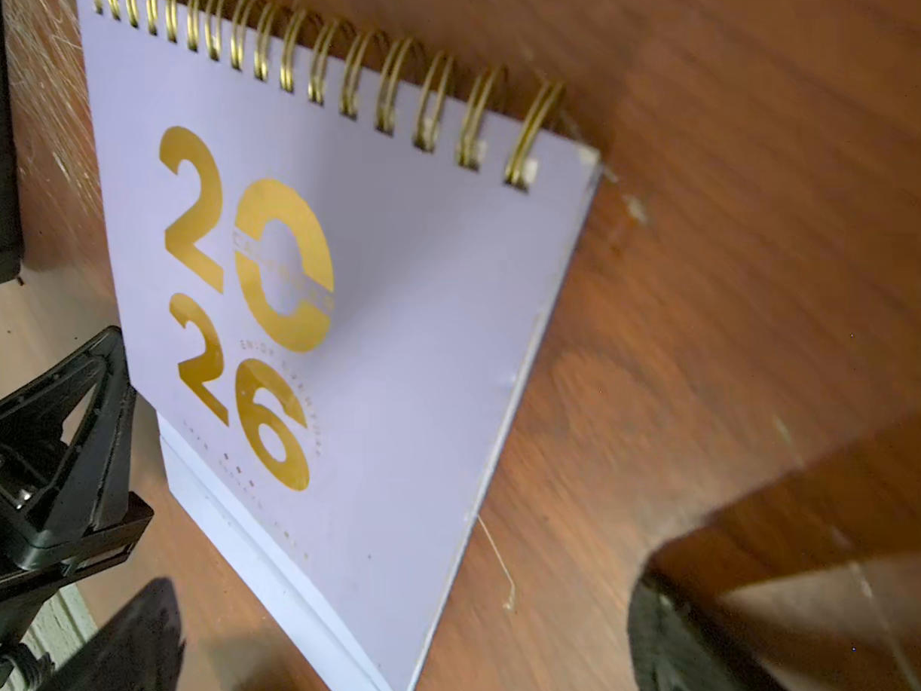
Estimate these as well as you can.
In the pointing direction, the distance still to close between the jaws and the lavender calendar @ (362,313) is 42mm.
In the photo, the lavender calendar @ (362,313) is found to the left of the gripper.
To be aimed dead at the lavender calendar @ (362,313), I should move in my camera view up.
